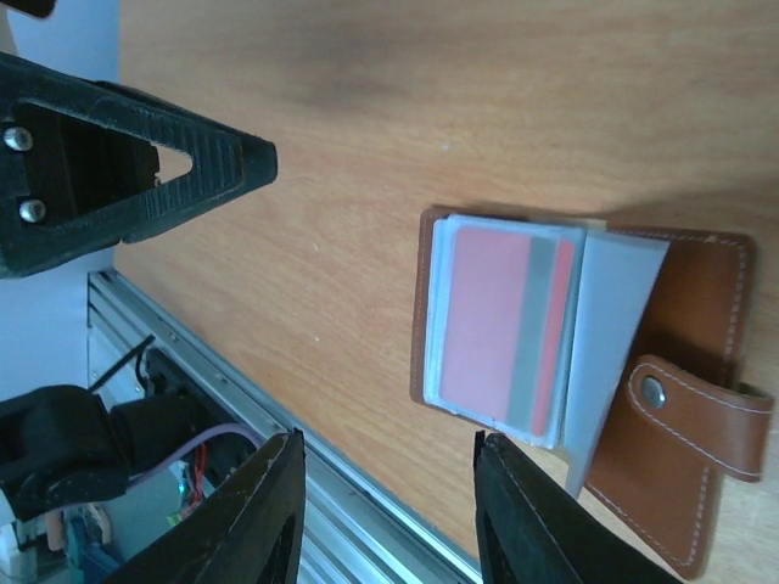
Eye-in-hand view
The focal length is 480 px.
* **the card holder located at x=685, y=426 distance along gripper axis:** 3.1 centimeters
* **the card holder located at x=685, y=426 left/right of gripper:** Right
